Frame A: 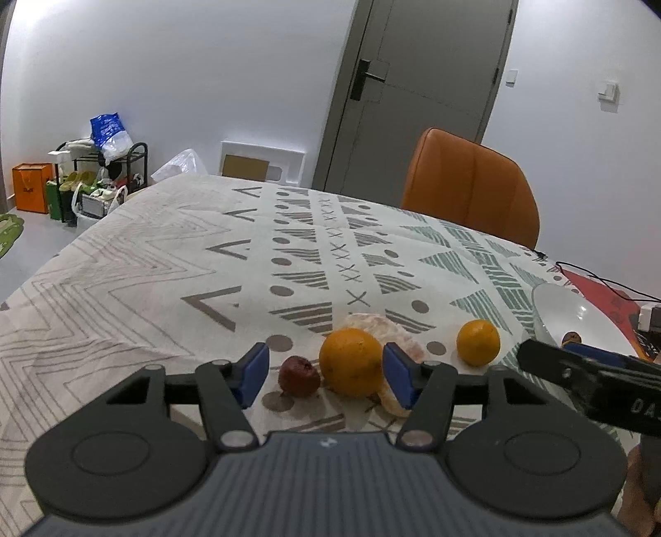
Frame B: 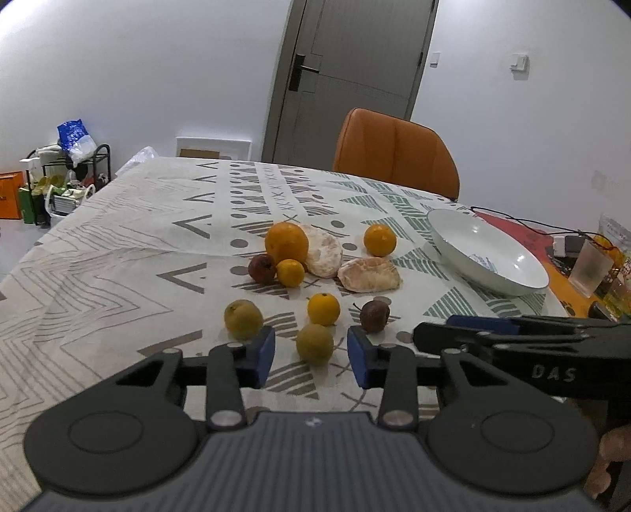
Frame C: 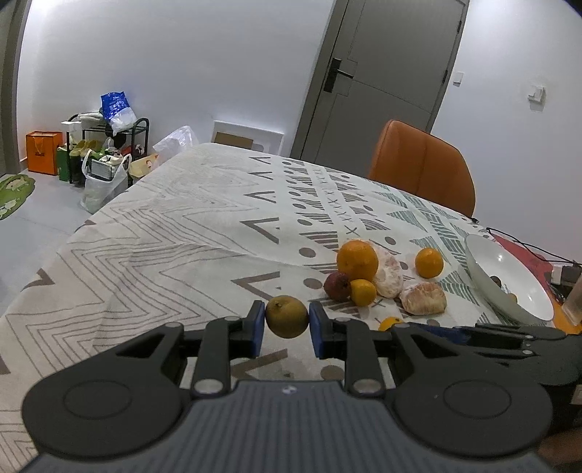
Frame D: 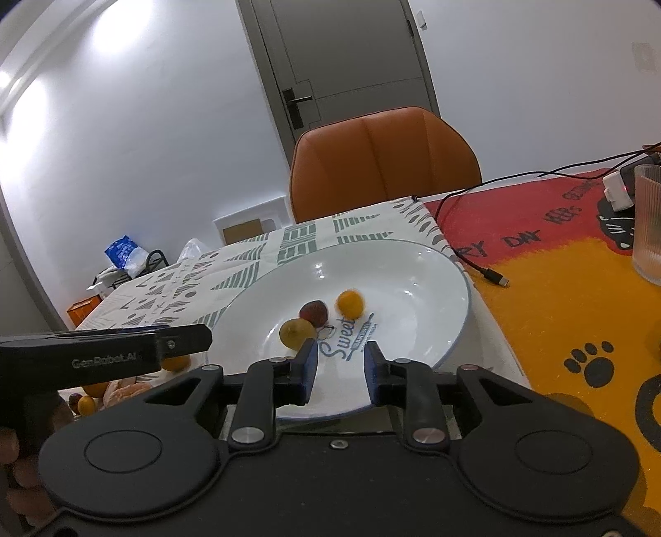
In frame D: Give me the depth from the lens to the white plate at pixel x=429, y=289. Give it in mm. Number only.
241
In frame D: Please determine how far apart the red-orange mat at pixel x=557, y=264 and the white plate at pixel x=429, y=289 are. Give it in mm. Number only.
152
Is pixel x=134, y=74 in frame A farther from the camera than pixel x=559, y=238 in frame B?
Yes
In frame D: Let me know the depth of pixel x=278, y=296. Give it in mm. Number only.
299
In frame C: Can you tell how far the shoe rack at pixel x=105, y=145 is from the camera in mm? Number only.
1423
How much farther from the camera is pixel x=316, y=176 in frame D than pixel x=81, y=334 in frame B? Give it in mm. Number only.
556
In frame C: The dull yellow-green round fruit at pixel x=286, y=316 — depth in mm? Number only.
134
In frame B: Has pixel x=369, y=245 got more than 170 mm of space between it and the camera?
Yes
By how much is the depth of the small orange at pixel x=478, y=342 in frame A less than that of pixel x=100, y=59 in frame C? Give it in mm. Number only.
1003
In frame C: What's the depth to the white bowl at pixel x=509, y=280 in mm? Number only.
362
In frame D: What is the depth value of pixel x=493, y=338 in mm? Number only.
192
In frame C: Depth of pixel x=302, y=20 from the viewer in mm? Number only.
1230
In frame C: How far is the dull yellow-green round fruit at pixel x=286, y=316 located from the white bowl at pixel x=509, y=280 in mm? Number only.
458
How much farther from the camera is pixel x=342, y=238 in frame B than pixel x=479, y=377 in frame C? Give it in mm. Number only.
303
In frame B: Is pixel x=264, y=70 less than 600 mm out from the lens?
No
